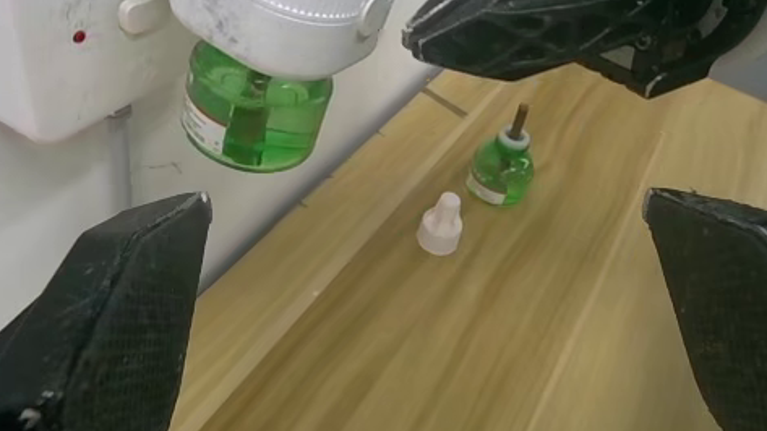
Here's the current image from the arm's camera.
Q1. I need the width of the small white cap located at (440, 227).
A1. The small white cap located at (440, 227): about 1.1 inches.

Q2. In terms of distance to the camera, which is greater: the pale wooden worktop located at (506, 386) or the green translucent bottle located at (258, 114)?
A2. Farther: the pale wooden worktop

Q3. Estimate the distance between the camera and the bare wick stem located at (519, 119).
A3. I'd say 16.8 inches.

